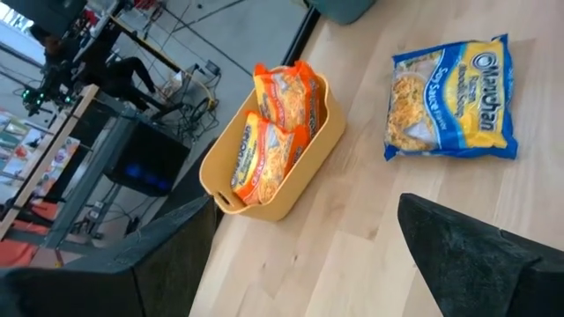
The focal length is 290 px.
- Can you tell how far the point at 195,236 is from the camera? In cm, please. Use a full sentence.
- The point at 195,236 has a depth from the camera of 8.6 centimetres.
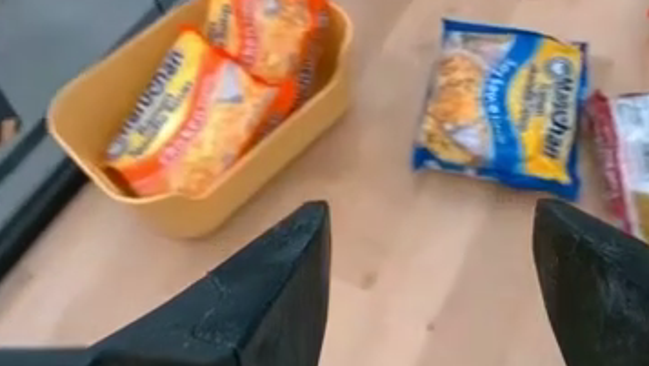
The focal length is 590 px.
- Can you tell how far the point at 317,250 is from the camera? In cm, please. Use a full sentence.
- The point at 317,250 has a depth from the camera of 9.2 centimetres.
